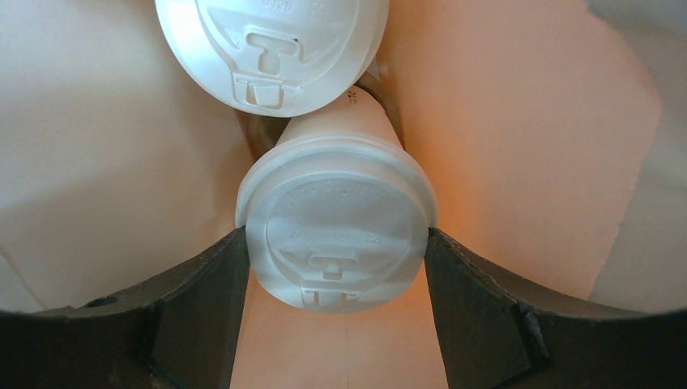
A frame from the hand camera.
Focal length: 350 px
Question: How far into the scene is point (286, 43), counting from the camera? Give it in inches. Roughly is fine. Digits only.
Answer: 5

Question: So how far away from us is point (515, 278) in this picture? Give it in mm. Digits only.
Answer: 91

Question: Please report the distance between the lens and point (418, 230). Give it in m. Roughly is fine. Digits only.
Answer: 0.14

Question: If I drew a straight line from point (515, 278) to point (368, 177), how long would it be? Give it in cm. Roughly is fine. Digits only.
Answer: 6

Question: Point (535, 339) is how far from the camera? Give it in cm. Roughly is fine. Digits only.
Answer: 6

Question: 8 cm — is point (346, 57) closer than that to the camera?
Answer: No

